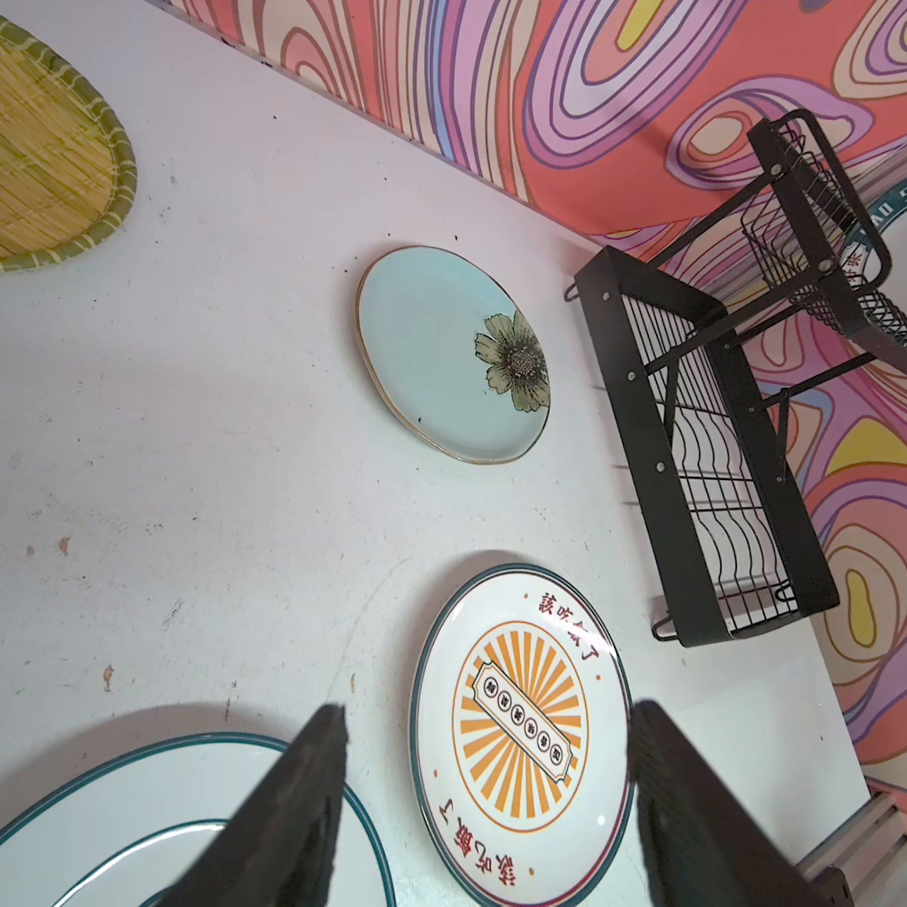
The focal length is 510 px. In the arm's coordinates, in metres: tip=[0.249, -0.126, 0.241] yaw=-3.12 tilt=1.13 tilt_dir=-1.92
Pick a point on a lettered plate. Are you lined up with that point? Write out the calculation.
Lettered plate: at (103, 845)
Going straight down, the gripper lands at: (217, 755)
Gap right in the image: about -0.033 m
Gap up in the image: about -0.030 m
Image right, in the arm's axes = (cos(yaw), sin(yaw)) = (cos(-3.12), sin(-3.12)) = (-1.000, -0.022)
Image up, in the arm's axes = (-sin(yaw), cos(yaw)) = (0.022, -1.000)
Move = gap right * image right + gap up * image up = -0.033 * (-1.000, -0.022) + (-0.030) * (0.022, -1.000) = (0.032, 0.031) m
Goal = tip + move = (0.249, -0.126) + (0.032, 0.031) = (0.281, -0.095) m
Distance to move = sqrt(0.032^2 + 0.031^2) = 0.045 m
Lined up (within 0.02 m)? 0.045 >= 0.02, so no
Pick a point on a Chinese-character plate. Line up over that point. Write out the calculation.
Chinese-character plate: at (521, 697)
Going straight down, the gripper lands at: (217, 755)
Gap right in the image: about 0.202 m
Gap up in the image: about 0.037 m
Image right, in the arm's axes = (cos(yaw), sin(yaw)) = (cos(-3.12), sin(-3.12)) = (-1.000, -0.022)
Image up, in the arm's axes = (-sin(yaw), cos(yaw)) = (0.022, -1.000)
Move = gap right * image right + gap up * image up = 0.202 * (-1.000, -0.022) + 0.037 * (0.022, -1.000) = (-0.201, -0.041) m
Goal = tip + move = (0.249, -0.126) + (-0.201, -0.041) = (0.048, -0.167) m
Distance to move = sqrt((-0.201)^2 + (-0.041)^2) = 0.205 m
Lined up to begin with (within 0.02 m)? 0.205 >= 0.02, so no
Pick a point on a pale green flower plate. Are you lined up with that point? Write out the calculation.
Pale green flower plate: at (447, 338)
Going straight down, the gripper lands at: (217, 755)
Gap right in the image: about 0.119 m
Gap up in the image: about 0.307 m
Image right, in the arm's axes = (cos(yaw), sin(yaw)) = (cos(-3.12), sin(-3.12)) = (-1.000, -0.022)
Image up, in the arm's axes = (-sin(yaw), cos(yaw)) = (0.022, -1.000)
Move = gap right * image right + gap up * image up = 0.119 * (-1.000, -0.022) + 0.307 * (0.022, -1.000) = (-0.112, -0.310) m
Goal = tip + move = (0.249, -0.126) + (-0.112, -0.310) = (0.137, -0.436) m
Distance to move = sqrt((-0.112)^2 + (-0.310)^2) = 0.330 m
Lined up (within 0.02 m)? 0.330 >= 0.02, so no
